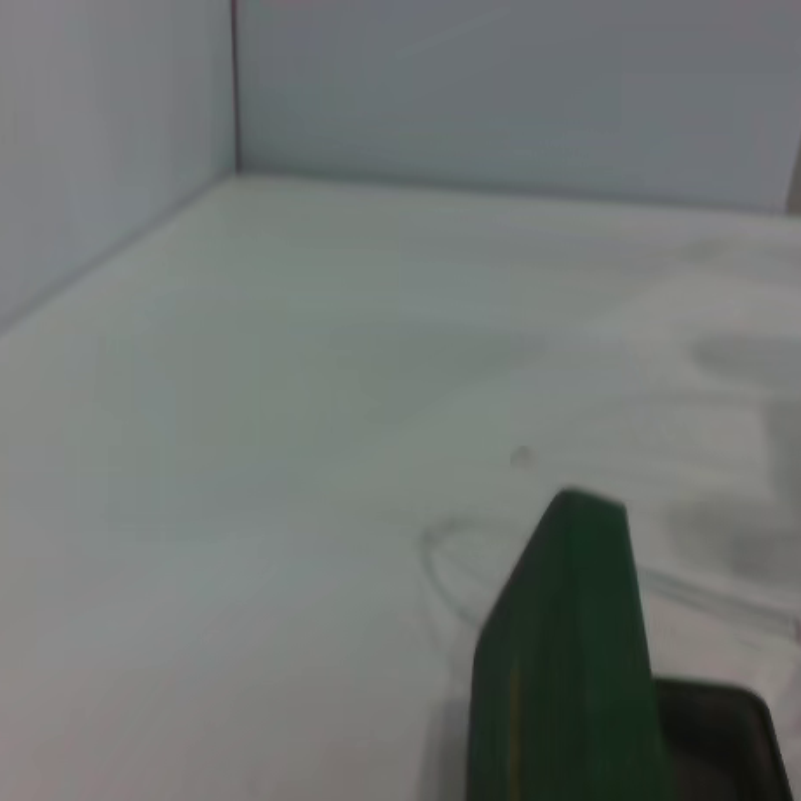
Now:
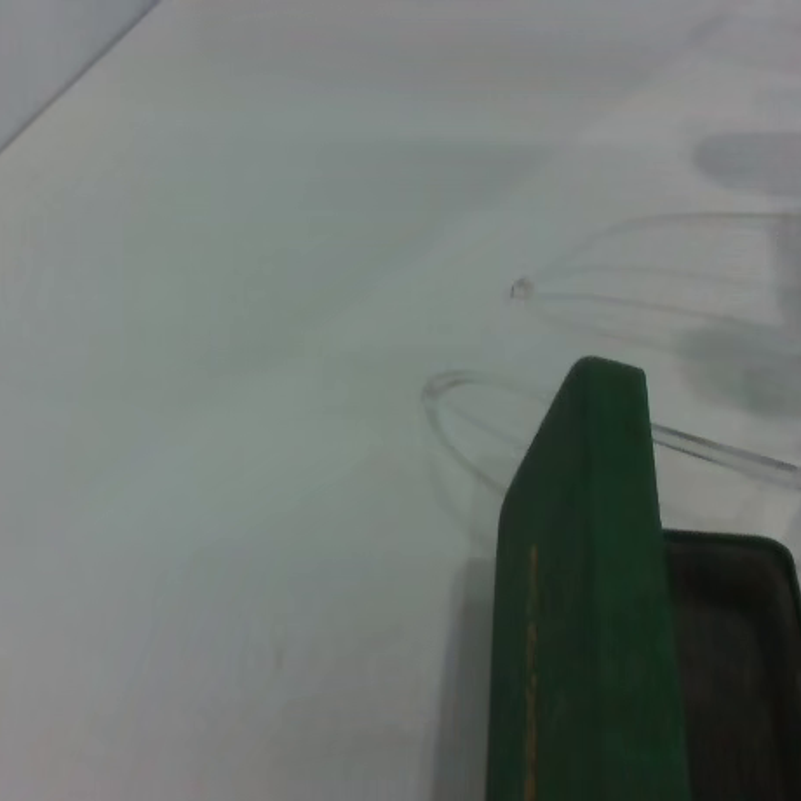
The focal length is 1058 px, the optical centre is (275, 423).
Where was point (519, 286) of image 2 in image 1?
[518, 450]
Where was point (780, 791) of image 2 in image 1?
out of view
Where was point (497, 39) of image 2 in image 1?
[508, 242]
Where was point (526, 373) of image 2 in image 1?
[520, 527]
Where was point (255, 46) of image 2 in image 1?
[281, 236]
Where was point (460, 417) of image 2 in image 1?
[452, 563]
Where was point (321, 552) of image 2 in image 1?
[301, 682]
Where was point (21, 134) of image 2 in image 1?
[54, 296]
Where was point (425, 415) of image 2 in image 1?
[417, 559]
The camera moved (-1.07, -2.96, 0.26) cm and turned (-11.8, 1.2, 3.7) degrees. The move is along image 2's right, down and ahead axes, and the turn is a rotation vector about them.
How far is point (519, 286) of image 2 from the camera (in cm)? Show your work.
In image 1: (518, 450)
Lens distortion: small
Corrected for the turn = (518, 450) rotated by (11.8, -1.2, -3.7) degrees = (493, 215)
Shift in y = 215 - 286 = -71 px
Pixels from centre = 215 - 423 = -208 px
Depth = (focal length * move down - pixels from centre * move ahead) / shift = (1058 * (-2.96) - (-208) * 0.26) / (-71) = (-3131.68 - (-54.08)) / (-71) = -3077.6 / (-71) = 43.3 cm
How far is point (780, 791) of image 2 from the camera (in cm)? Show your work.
In image 1: out of view, so can't triangulate
Depth by eye: about 25.7 cm
